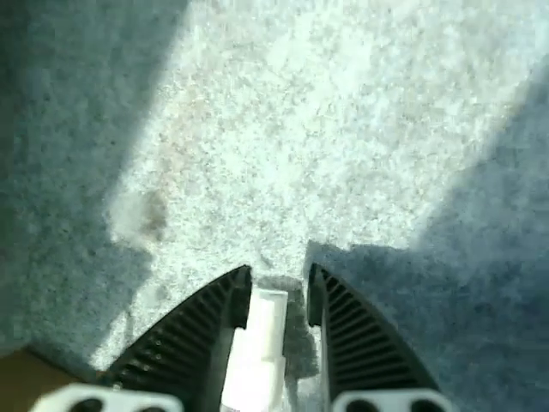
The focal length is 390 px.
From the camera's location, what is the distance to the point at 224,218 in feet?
0.500

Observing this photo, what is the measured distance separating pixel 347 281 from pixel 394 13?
9.2cm

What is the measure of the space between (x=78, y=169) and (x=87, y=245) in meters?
0.034

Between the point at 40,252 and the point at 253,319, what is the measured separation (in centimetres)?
11.4

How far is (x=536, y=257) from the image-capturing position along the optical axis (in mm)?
126

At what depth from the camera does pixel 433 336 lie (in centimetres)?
13.9

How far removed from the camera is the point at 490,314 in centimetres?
13.3

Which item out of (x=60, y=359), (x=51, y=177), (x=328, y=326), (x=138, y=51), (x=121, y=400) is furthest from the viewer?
(x=60, y=359)

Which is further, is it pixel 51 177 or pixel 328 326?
pixel 51 177

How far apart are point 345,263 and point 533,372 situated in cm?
7.3

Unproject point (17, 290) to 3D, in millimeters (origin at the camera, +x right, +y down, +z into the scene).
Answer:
(-131, 41, 190)

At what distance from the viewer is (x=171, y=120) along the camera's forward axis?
0.490 ft

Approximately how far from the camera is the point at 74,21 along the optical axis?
0.496 ft

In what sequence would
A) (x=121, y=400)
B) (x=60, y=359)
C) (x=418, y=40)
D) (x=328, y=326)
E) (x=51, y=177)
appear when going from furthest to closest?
(x=60, y=359) → (x=51, y=177) → (x=418, y=40) → (x=328, y=326) → (x=121, y=400)

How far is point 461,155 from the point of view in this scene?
125 mm

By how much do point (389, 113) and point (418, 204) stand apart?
0.105ft

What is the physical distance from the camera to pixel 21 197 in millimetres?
177

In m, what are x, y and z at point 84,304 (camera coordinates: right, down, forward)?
(-0.093, 0.045, 0.180)

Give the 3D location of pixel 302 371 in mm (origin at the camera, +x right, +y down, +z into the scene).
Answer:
(7, 66, 156)

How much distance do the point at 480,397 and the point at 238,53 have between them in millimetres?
150

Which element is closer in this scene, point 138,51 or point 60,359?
point 138,51

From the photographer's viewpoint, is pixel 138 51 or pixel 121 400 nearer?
pixel 121 400

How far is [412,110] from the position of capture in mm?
126
